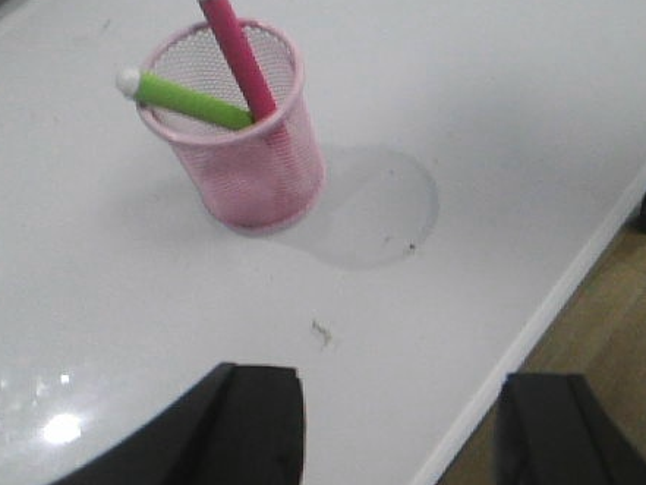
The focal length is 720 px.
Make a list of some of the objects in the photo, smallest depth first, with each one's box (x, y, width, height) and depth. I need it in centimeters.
green marker: [116, 69, 137, 61], 35.9 cm
pink mesh pen holder: [139, 19, 186, 211], 39.7 cm

